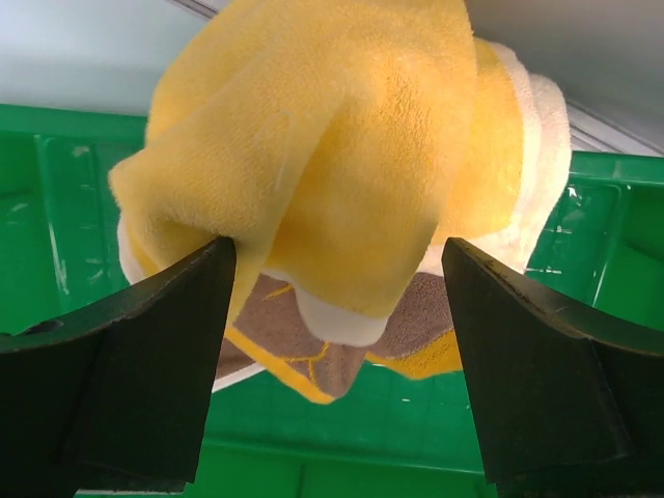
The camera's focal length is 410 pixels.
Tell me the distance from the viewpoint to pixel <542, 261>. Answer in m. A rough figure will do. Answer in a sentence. Its depth is about 0.25 metres.
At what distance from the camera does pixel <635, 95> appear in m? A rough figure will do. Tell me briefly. Estimated at 0.22 metres.
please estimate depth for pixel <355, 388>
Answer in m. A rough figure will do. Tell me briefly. 0.29 metres or so.
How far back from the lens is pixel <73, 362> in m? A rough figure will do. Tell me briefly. Looks like 0.07 metres.
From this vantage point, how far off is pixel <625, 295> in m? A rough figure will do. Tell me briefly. Close to 0.25 metres.
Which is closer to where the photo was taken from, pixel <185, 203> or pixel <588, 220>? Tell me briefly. Pixel <185, 203>, it seems.
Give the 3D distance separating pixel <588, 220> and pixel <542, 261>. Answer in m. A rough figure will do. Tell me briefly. approx 0.04 metres
